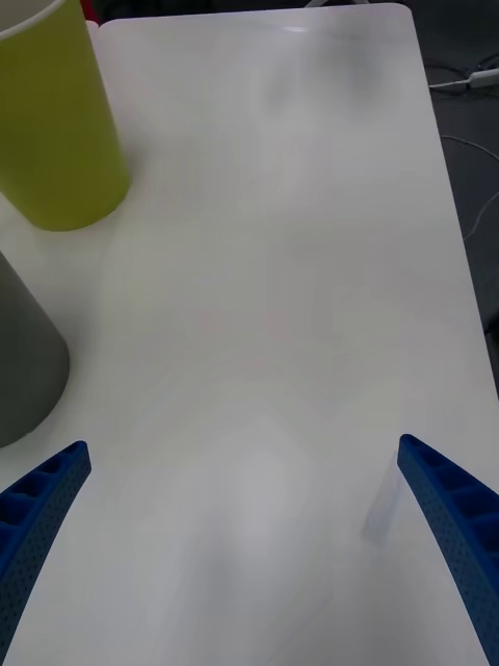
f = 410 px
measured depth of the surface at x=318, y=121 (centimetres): 60.2
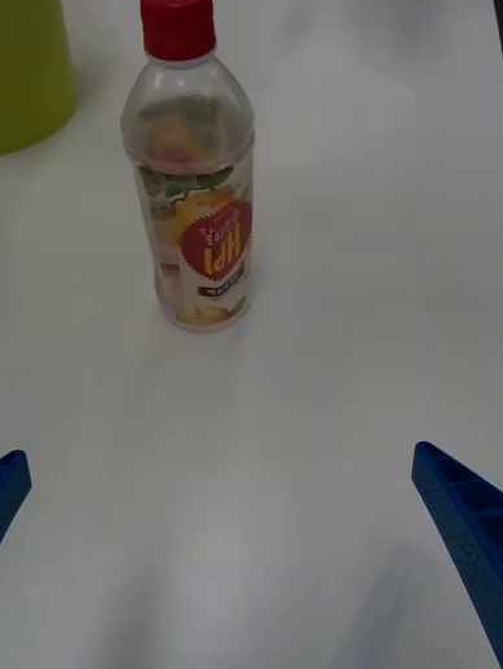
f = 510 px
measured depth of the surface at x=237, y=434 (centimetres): 32.1
